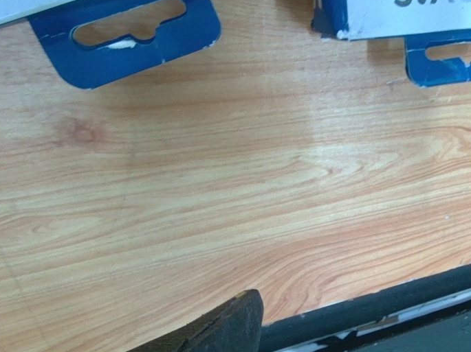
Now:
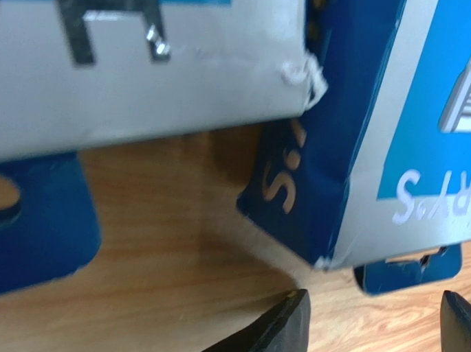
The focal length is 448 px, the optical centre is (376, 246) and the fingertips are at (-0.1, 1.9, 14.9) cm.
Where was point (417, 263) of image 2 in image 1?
[461, 58]
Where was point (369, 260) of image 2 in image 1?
[384, 35]
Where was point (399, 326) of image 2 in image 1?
out of view
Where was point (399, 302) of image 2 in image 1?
out of view
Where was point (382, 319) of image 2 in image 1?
out of view
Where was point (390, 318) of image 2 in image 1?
out of view
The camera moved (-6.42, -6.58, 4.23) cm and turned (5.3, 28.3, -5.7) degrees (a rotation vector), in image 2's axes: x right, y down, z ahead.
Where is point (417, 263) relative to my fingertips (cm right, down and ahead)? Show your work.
Match in image 1: (461, 58)
Lens distortion: small
Without the rotation = (461, 58) rotated by (-5.3, -28.3, 5.7) degrees = (252, 100)
Shift in x = 252 - 417 = -165 px
Pixels from centre = 252 - 376 = -124 px
Depth = (focal length * move right - pixels from centre * move ahead) / shift = (448 * (-6.42) - (-124) * 4.23) / (-165) = (-2876.16 - (-524.52)) / (-165) = -2351.64 / (-165) = 14.3 cm
Right of the camera = (x - centre x) * depth / focal length = (417 - 376) * 14.3 / 448 = 1.3 cm
Down from the camera = (y - centre y) * depth / focal length = (263 - 246) * 14.3 / 448 = 0.5 cm
From the fingertips = (right, down, depth) - fingertips = (1.3, 0.5, 14.3) - (-0.1, 1.9, 14.9) = (1.4, -1.4, -0.6) cm
Would closing now pinch that exact spot? maybe
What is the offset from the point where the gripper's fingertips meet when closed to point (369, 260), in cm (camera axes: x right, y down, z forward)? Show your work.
Match in image 1: (384, 35)
Lens distortion: small
Without the rotation = (384, 35) rotated by (-5.3, -28.3, 5.7) degrees = (172, 55)
Shift in y = 55 - 260 = -205 px
Pixels from centre = 55 - 246 = -191 px
Depth = (focal length * move down - pixels from centre * move ahead) / shift = (448 * (-6.58) - (-191) * 4.23) / (-205) = (-2947.84 - (-807.93)) / (-205) = -2139.91 / (-205) = 10.4 cm
Right of the camera = (x - centre x) * depth / focal length = (369 - 376) * 10.4 / 448 = -0.2 cm
Down from the camera = (y - centre y) * depth / focal length = (260 - 246) * 10.4 / 448 = 0.3 cm
From the fingertips = (right, down, depth) - fingertips = (-0.2, 0.3, 10.4) - (-0.1, 1.9, 14.9) = (-0.1, -1.6, -4.5) cm
Would closing now pinch that exact spot? no
